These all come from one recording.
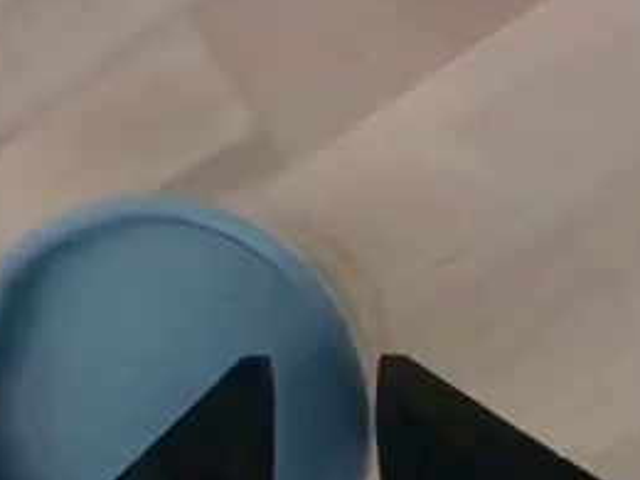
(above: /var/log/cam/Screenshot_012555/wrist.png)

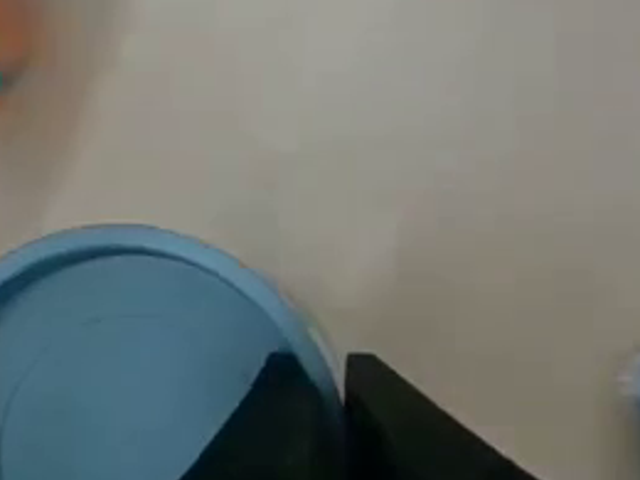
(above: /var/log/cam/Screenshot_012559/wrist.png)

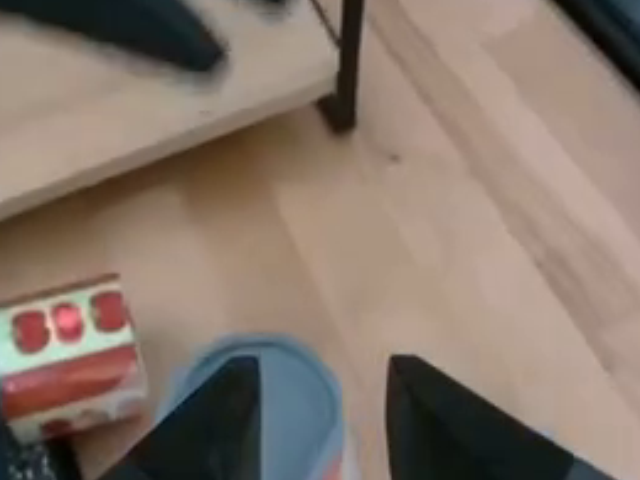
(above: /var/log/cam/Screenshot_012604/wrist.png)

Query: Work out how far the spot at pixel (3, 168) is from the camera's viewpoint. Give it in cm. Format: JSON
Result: {"value_cm": 39.4}
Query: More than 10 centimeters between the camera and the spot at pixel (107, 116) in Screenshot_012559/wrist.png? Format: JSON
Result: {"value": true}
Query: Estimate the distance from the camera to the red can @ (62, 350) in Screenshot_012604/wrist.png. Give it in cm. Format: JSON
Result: {"value_cm": 31.0}
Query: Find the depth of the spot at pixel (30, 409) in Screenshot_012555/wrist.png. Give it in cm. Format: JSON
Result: {"value_cm": 11.9}
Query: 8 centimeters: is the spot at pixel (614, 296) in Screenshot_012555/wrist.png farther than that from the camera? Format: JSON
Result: {"value": true}
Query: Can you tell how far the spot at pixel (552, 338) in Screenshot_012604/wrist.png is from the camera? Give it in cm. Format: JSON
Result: {"value_cm": 35.6}
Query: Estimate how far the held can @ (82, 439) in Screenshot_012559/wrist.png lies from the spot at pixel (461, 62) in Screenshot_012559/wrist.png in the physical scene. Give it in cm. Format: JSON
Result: {"value_cm": 14.2}
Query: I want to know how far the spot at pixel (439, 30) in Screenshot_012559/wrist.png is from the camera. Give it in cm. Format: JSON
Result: {"value_cm": 21.0}
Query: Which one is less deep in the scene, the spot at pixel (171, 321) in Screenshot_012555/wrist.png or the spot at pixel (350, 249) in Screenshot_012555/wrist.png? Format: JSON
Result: {"value": "spot at pixel (171, 321) in Screenshot_012555/wrist.png"}
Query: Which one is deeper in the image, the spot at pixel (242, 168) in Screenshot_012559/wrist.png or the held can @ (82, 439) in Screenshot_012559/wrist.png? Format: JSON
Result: {"value": "spot at pixel (242, 168) in Screenshot_012559/wrist.png"}
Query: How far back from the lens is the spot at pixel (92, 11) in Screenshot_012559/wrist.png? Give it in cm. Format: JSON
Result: {"value_cm": 21.8}
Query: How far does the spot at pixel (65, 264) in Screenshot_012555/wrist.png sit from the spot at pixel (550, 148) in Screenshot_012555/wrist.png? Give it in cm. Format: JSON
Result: {"value_cm": 11.8}
